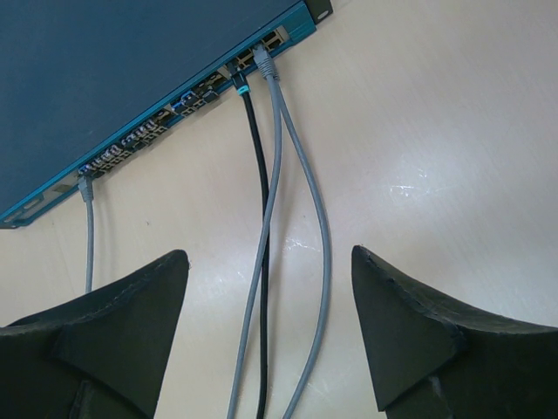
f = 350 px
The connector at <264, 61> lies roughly 9.0 in from the fingertips.
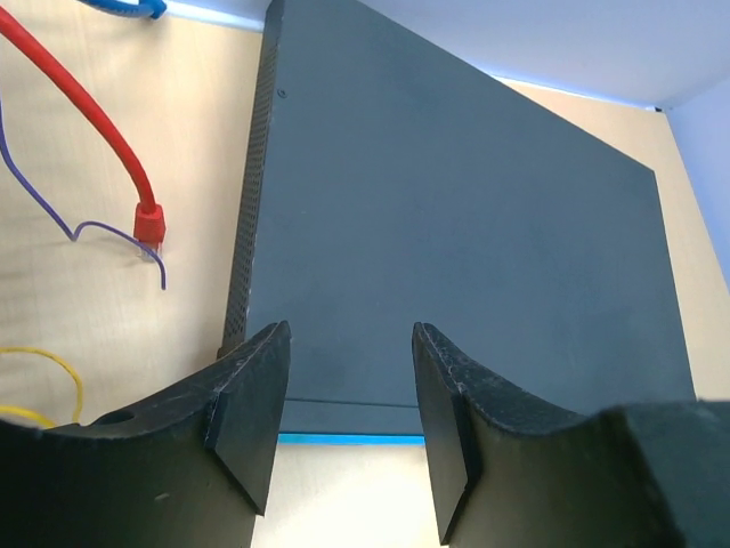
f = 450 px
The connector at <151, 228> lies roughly 4.8 in from the fingertips.
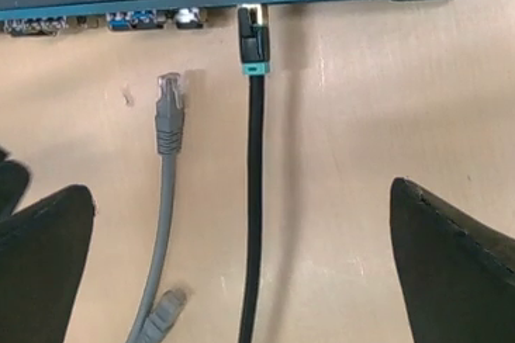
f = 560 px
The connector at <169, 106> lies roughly 5.5 in from the fingertips.
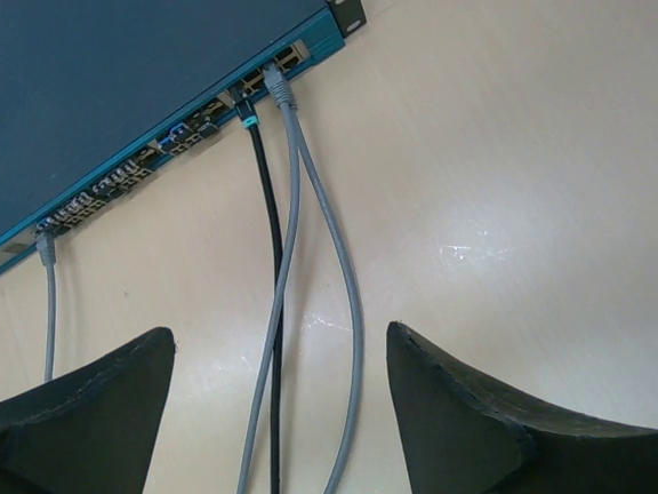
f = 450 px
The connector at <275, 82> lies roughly 9.2 in from the fingertips.
